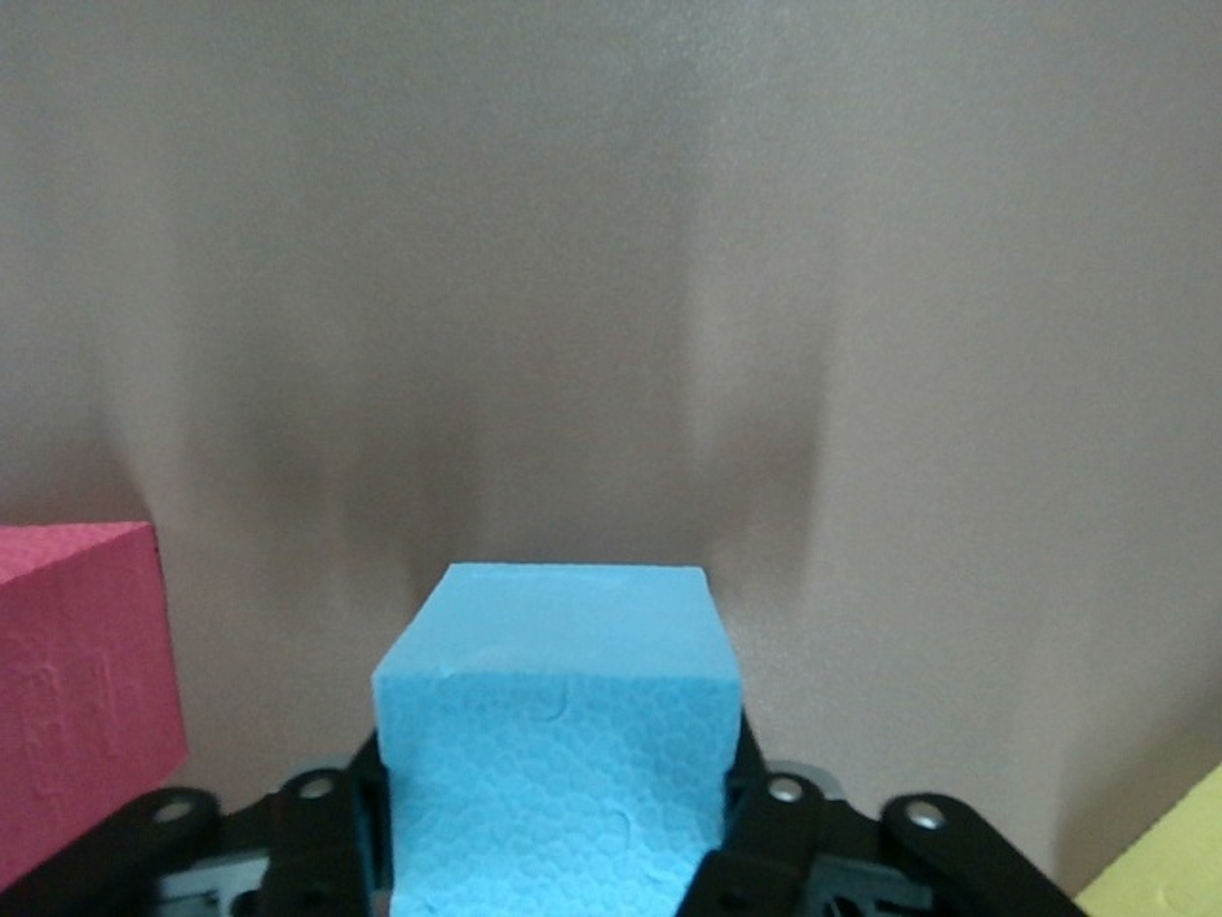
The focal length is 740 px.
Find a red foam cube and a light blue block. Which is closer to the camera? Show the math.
Red foam cube: at (90, 715), depth ≈ 15.2 cm
Light blue block: at (558, 705), depth ≈ 11.6 cm
Comparison: 11.6 < 15.2
Closer to the camera: light blue block
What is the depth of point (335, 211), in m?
0.160
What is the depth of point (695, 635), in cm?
13.3
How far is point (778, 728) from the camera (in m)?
0.182
